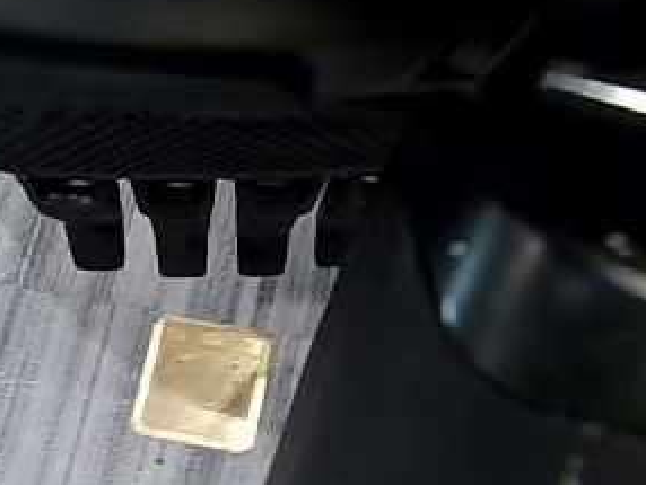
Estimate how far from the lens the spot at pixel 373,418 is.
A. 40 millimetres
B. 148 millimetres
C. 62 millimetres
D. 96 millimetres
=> C.
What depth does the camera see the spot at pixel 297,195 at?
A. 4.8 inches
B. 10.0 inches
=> A.
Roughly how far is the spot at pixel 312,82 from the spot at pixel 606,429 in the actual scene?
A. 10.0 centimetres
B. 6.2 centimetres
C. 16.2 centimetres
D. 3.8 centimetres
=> D.
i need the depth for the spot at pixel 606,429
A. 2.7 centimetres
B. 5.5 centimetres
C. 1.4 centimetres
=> B.
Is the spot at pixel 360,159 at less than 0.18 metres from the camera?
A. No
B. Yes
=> B.
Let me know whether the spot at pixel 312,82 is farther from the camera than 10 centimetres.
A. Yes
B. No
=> B.
